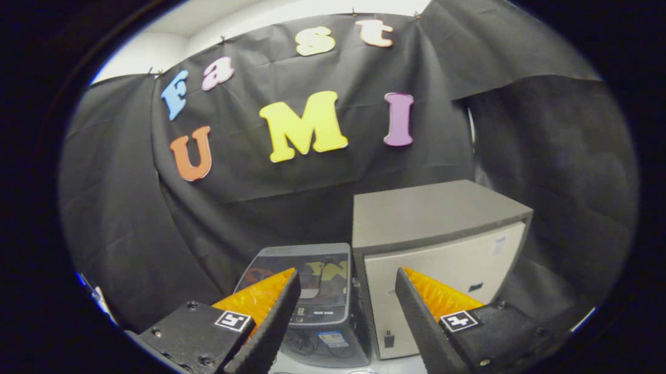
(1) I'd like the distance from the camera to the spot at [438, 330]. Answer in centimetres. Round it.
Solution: Around 6 cm.
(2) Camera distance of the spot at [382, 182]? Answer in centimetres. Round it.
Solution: 44 cm.
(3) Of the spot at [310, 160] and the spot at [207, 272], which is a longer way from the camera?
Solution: Farther: the spot at [207, 272]
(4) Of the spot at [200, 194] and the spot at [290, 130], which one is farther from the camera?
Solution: The spot at [200, 194] is more distant.
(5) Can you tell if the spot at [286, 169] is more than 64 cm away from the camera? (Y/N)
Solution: N
